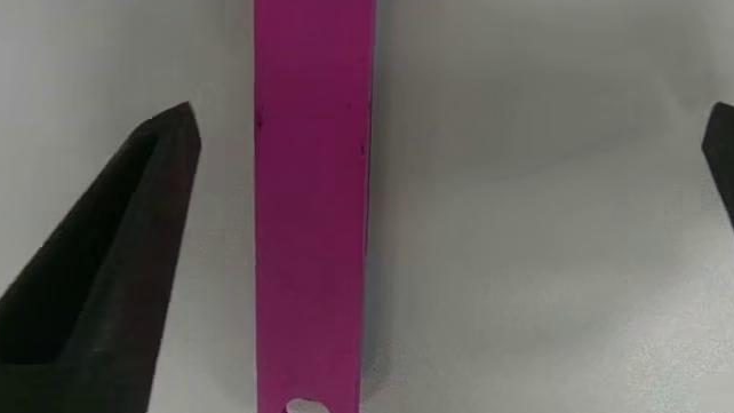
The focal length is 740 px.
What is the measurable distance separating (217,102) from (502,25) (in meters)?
0.056

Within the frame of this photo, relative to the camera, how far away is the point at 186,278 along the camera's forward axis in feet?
0.513

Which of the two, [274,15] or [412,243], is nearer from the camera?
[274,15]

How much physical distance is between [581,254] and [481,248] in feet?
0.063

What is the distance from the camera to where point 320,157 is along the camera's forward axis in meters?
0.126

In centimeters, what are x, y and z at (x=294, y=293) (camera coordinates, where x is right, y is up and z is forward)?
(-1.3, -1.6, 13.6)

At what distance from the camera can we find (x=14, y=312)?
0.085 m

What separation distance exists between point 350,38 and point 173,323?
0.077 m

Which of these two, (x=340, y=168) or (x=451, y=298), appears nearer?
(x=340, y=168)

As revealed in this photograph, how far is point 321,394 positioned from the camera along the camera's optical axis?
14.5 cm

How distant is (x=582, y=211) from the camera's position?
0.139 m

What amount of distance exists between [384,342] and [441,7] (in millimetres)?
69

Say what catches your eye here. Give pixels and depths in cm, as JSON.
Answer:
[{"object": "pink bar", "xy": [313, 97], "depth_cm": 12.2}]

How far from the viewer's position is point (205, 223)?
15.2 centimetres

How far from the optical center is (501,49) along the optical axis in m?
0.132

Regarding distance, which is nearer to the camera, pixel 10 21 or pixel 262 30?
pixel 262 30

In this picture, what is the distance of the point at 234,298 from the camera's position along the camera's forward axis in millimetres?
156

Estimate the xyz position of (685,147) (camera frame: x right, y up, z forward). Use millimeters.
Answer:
(59, 11, 133)
